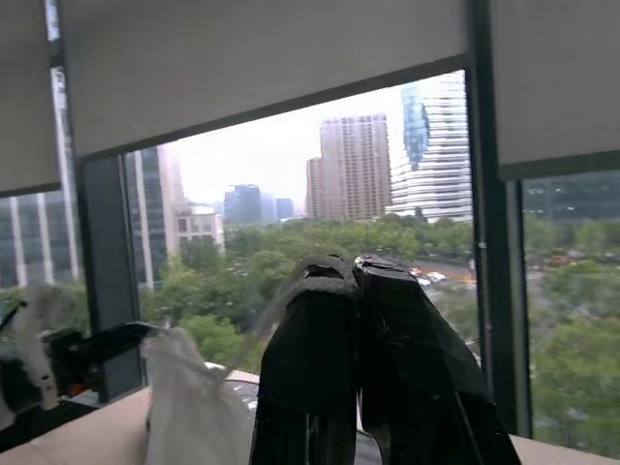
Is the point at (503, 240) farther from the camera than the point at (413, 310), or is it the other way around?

the point at (503, 240)

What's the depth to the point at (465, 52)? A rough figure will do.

around 25 inches

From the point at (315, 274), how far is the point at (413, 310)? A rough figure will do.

around 1 inch

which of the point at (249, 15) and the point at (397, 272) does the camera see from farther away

the point at (249, 15)

